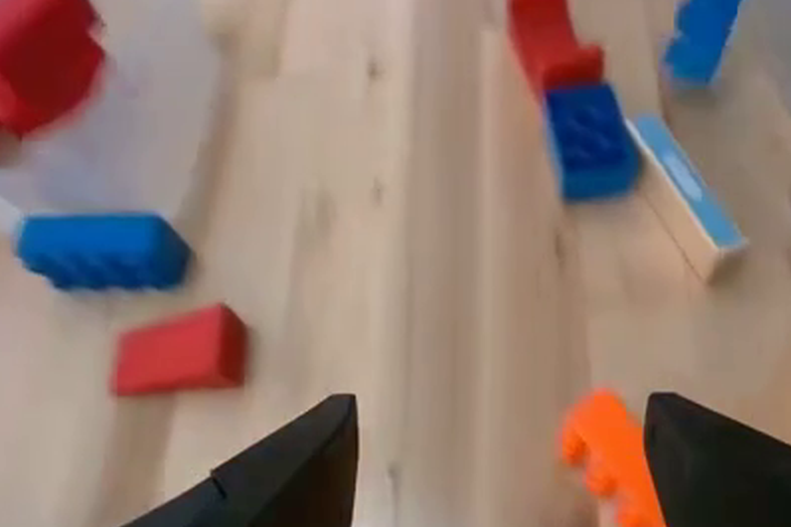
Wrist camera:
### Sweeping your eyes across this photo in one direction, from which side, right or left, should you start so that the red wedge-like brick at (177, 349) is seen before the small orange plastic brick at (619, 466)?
left

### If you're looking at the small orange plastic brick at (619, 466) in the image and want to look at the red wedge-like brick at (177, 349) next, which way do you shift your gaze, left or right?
left

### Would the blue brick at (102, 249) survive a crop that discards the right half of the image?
yes

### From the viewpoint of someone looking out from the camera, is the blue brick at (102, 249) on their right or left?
left

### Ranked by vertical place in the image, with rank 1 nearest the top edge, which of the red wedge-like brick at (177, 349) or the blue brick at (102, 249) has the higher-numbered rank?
the red wedge-like brick

